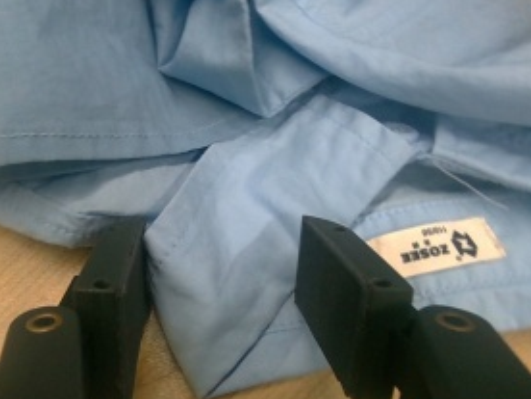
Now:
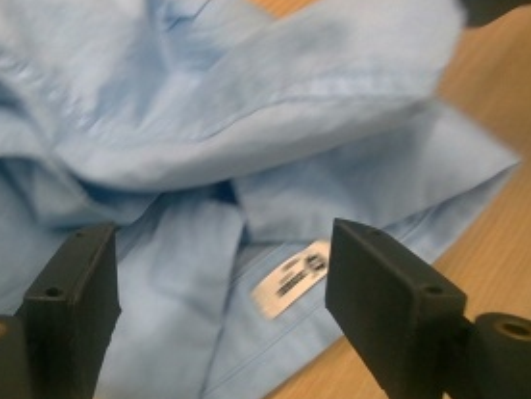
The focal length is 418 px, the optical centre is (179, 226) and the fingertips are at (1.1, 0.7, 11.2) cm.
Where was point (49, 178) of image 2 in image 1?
[224, 11]
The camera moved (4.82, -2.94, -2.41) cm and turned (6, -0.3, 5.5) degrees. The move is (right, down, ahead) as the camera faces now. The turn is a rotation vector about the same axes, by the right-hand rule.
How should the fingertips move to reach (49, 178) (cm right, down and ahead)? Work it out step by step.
In image 1: (224, 11)
Lens distortion: small
Corrected for the turn = (224, 11) rotated by (-6, 0.3, -5.5) degrees = (206, 60)
Disparity in x = 206 - 49 = 157 px
Pixels from centre = 206 - 179 = 27 px
Depth = (focal length · move right - pixels from centre · move ahead) / disparity = (418 · 4.82 - 27 · (-2.41)) / 157 = (2014.76 - (-65.07)) / 157 = 2079.83 / 157 = 13.2 cm
Right of the camera = (x - centre x) · depth / focal length = (49 - 179) · 13.2 / 418 = -4.1 cm
Down from the camera = (y - centre y) · depth / focal length = (178 - 226) · 13.2 / 418 = -1.5 cm
From the fingertips = (right, down, depth) - fingertips = (-4.1, -1.5, 13.2) - (1.1, 0.7, 11.2) = (-5.2, -2.2, 2.0) cm
Between the fingers? no
